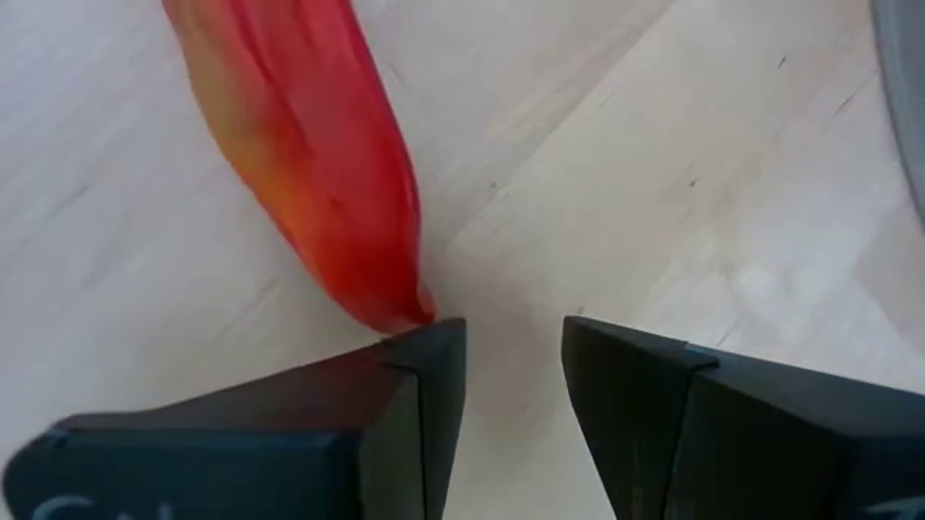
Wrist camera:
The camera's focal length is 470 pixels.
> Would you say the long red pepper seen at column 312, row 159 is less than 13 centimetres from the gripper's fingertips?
Yes.
